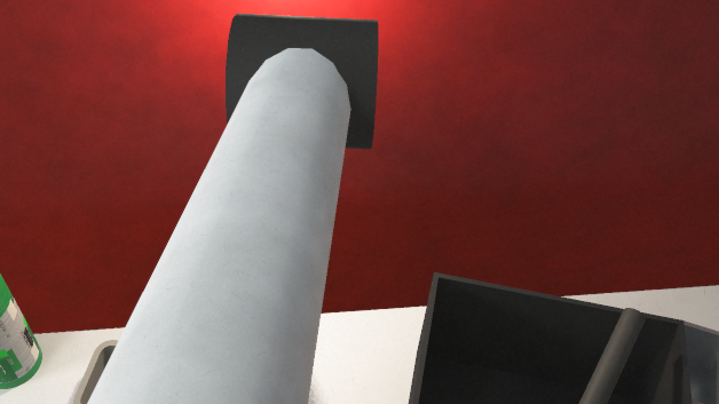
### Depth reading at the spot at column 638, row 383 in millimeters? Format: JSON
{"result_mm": 873}

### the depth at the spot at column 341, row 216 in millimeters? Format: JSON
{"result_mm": 1061}

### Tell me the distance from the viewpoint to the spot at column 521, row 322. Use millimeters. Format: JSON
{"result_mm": 832}

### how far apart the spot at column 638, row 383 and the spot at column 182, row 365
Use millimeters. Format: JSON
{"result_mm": 740}

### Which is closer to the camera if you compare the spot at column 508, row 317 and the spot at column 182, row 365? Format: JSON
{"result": "spot at column 182, row 365"}

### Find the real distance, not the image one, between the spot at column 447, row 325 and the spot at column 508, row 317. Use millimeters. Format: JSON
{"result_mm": 75}

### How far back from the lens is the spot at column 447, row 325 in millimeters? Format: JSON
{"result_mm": 867}

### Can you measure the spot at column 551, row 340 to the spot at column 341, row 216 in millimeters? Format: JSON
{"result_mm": 348}

